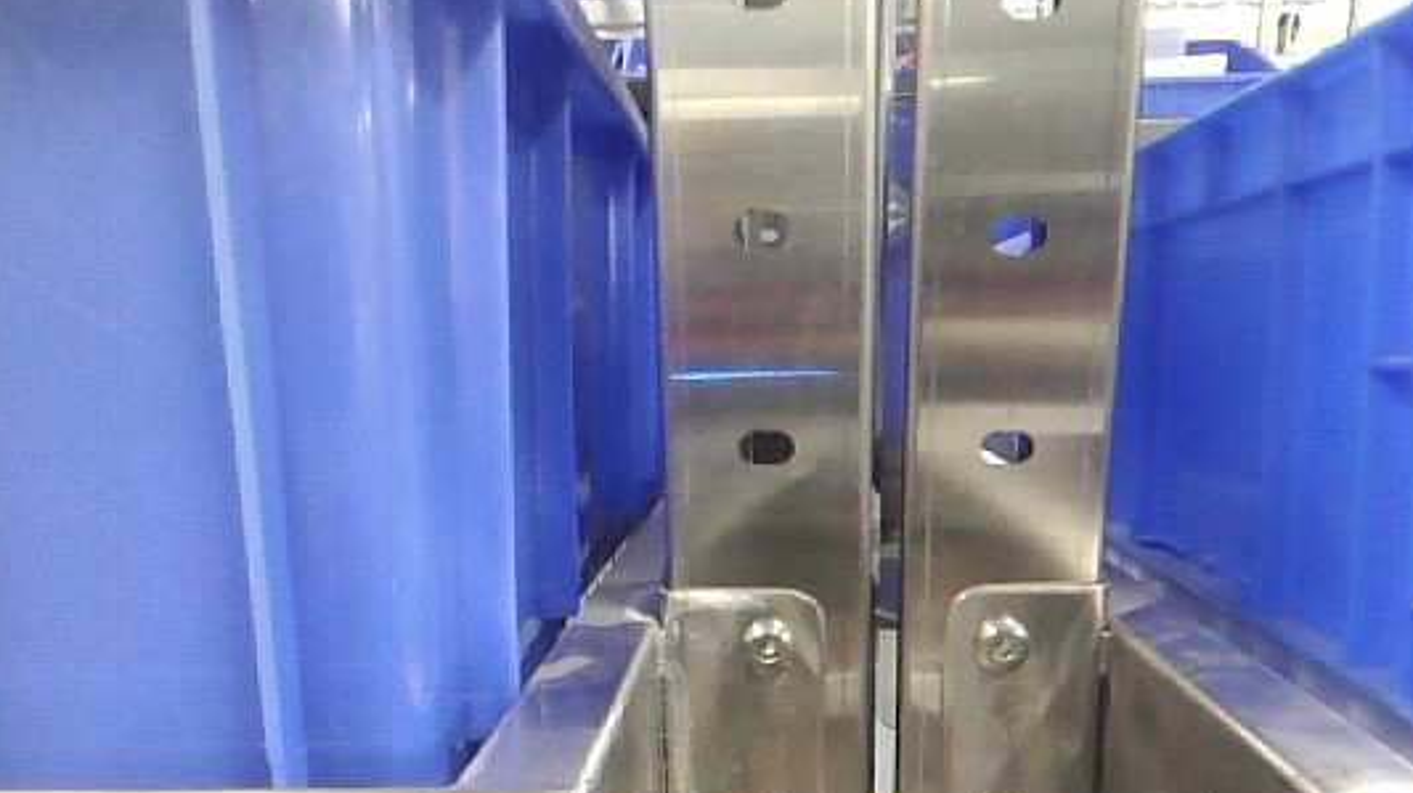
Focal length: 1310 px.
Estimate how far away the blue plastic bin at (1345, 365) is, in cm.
31.7
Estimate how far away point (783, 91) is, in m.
0.284
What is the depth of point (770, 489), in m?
0.316
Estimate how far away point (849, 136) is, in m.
0.285
